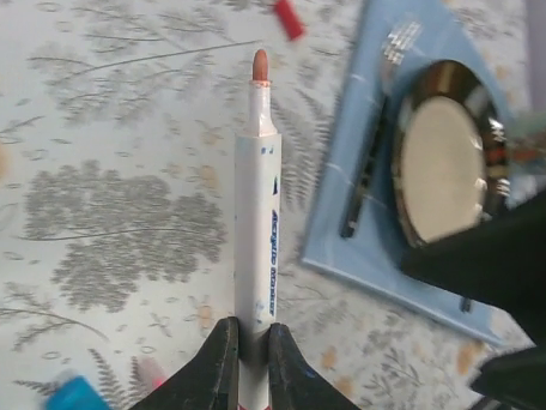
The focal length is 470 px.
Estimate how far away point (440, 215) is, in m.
0.488
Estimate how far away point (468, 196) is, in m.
0.521
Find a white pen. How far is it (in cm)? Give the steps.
Location: (258, 148)
Edges: (235, 236), (277, 236)
Apparent size = 277 - 235 = 42 px
Physical size ≈ 1.1 cm
Distance = focal length × physical size / apparent size = 470 × 1.1 / 42 = 12.3 cm
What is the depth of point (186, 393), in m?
0.087
